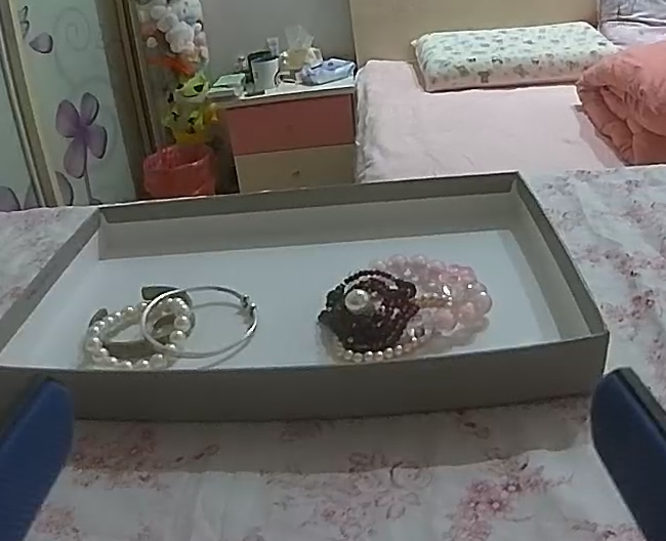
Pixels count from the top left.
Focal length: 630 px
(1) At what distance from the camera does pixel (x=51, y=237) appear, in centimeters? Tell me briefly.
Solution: Close to 52.9cm.
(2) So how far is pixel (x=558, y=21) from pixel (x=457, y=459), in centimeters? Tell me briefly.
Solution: Roughly 226.1cm.
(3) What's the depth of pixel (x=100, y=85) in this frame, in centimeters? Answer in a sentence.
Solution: That's 206.2cm.
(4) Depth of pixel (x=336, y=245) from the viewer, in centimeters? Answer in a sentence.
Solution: It's roughly 45.0cm from the lens.
